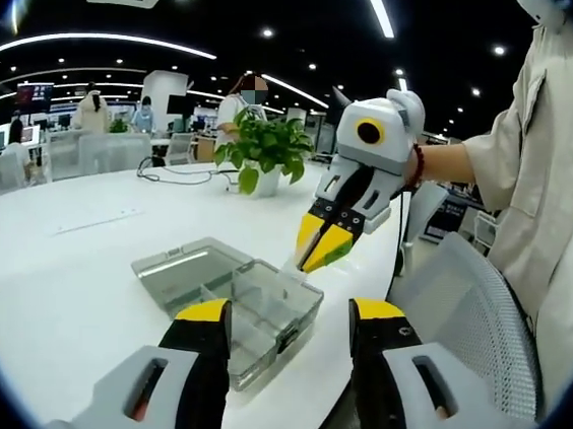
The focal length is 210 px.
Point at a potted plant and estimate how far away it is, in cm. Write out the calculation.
Location: (270, 149)
Edge pixels: (220, 146), (303, 162)
Apparent size = sqrt((303 - 220)**2 + (162 - 146)**2) = 85 px
Real size ~ 29.4 cm
Distance from the camera = focal length * real size / apparent size = 210 * 29.4 / 85 = 72.6 cm
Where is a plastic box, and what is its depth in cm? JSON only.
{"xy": [275, 304], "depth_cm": 23.5}
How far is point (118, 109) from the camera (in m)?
3.91
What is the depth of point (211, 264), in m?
0.31
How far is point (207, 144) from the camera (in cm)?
401.3
